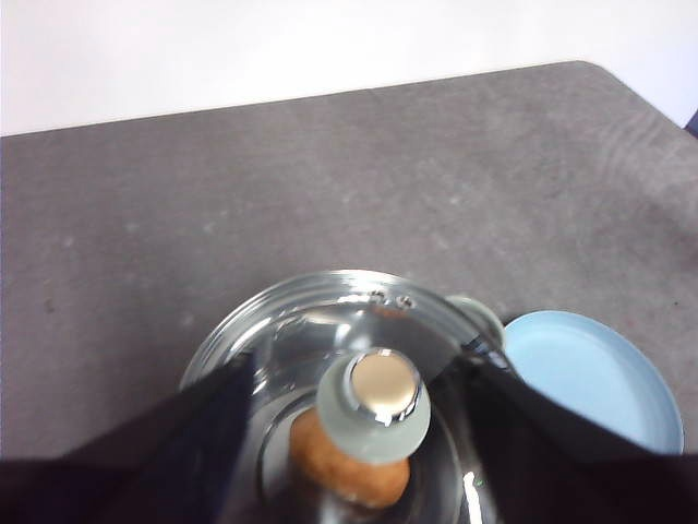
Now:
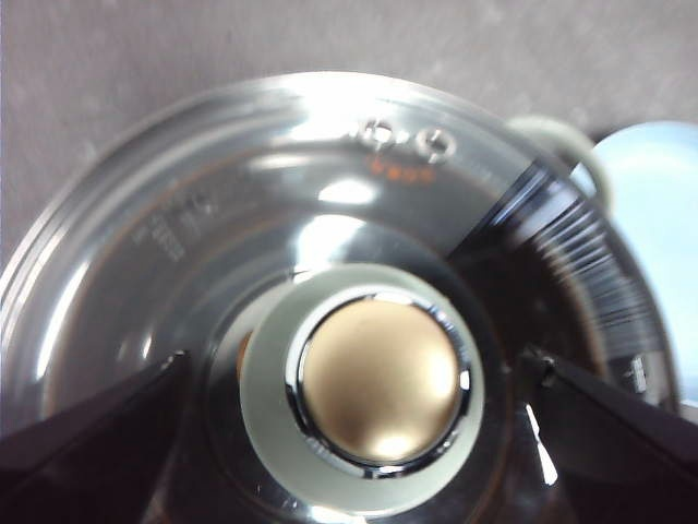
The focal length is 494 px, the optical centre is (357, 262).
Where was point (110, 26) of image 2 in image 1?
[207, 245]
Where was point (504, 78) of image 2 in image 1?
[451, 281]
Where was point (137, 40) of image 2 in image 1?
[223, 254]
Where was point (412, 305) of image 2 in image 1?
[396, 354]
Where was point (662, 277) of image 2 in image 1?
hidden
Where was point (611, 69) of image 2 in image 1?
[519, 278]
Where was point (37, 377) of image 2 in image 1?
hidden
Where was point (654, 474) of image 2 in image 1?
on the gripper
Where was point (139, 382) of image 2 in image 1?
on the gripper
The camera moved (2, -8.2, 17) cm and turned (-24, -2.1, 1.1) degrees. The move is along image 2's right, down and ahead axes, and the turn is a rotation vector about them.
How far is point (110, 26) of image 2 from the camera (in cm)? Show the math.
Same point in image 1: (207, 245)
Lens distortion: small
Corrected for the turn = (207, 245) rotated by (24, 2.1, -1.1) degrees = (209, 26)
Parallax in x = 209 - 110 = 99 px
Pixels from centre = 209 - 357 = -148 px
Depth = (focal length * move right - pixels from centre * move ahead) / parallax = (494 * 2 - (-148) * 17) / 99 = (988 - (-2516)) / 99 = 3504 / 99 = 35.4 cm
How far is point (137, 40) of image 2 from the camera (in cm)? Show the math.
Same point in image 1: (223, 254)
Lens distortion: small
Corrected for the turn = (223, 254) rotated by (24, 2.1, -1.1) degrees = (228, 36)
Parallax in x = 228 - 137 = 91 px
Pixels from centre = 228 - 357 = -129 px
Depth = (focal length * move right - pixels from centre * move ahead) / parallax = (494 * 2 - (-129) * 17) / 91 = (988 - (-2193)) / 91 = 3181 / 91 = 35.0 cm
